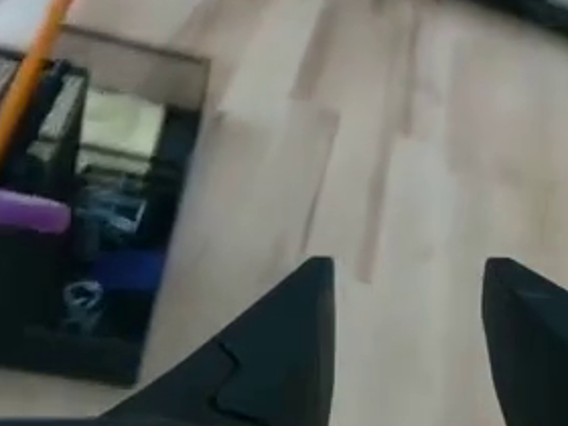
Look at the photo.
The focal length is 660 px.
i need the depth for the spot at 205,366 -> In this image, the depth of the spot at 205,366 is roughly 7.1 centimetres.
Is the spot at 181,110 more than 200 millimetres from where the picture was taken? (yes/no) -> yes
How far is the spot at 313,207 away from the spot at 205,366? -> The real-world distance between the spot at 313,207 and the spot at 205,366 is approximately 37.1 centimetres.
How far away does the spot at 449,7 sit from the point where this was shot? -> The z-distance from the camera to the spot at 449,7 is 69.5 centimetres.
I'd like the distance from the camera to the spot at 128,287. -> The spot at 128,287 lies at roughly 34.2 centimetres from the camera.
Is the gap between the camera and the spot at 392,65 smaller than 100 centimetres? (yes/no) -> yes
